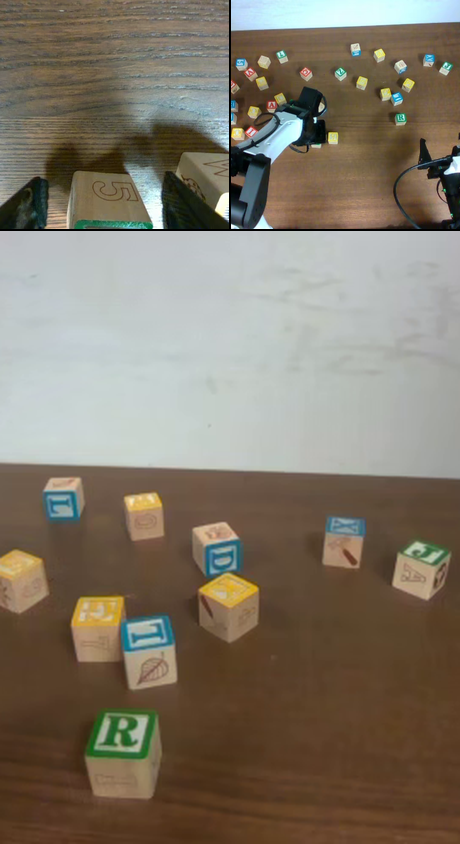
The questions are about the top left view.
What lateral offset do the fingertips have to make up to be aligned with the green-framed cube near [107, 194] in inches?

0.2 inches right

